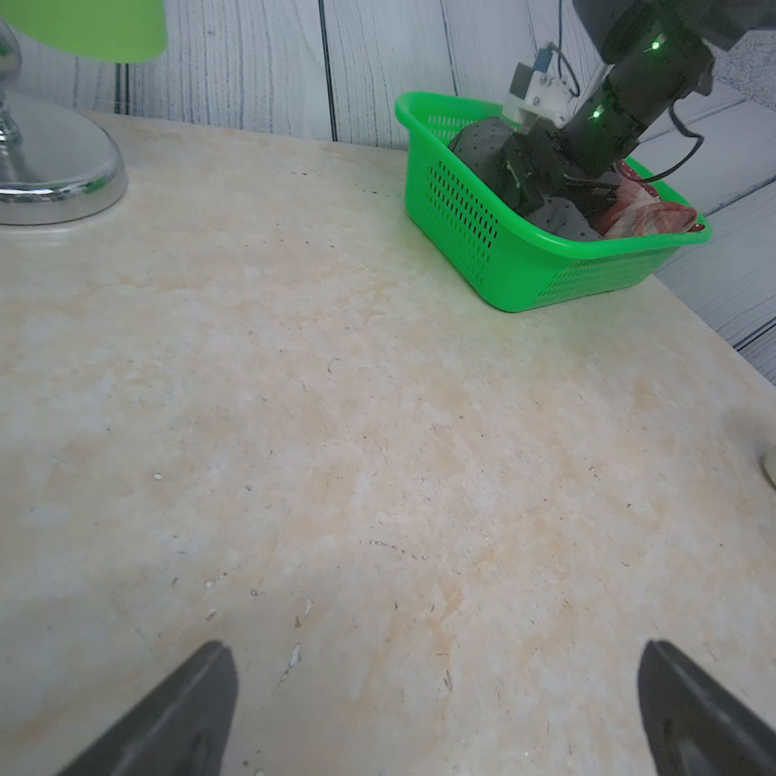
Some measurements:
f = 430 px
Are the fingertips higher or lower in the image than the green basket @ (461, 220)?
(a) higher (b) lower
b
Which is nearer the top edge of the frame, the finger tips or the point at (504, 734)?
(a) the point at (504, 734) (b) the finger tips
b
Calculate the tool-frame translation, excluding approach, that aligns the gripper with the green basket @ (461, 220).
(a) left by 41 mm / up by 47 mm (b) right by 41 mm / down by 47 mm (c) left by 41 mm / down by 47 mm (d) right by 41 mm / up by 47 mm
d
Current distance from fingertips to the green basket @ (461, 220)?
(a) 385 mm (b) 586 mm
a
